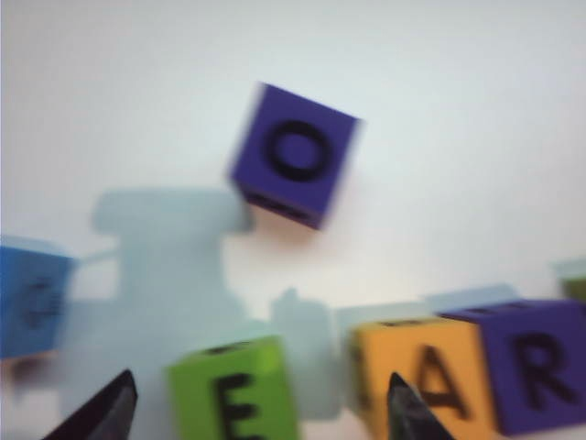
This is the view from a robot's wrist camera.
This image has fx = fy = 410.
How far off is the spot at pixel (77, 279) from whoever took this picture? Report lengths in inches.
9.1
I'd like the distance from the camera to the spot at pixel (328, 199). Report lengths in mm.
188
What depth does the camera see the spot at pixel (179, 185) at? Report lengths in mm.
240
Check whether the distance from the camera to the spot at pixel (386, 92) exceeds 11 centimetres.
Yes.
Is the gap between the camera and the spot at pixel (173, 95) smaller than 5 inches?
No.
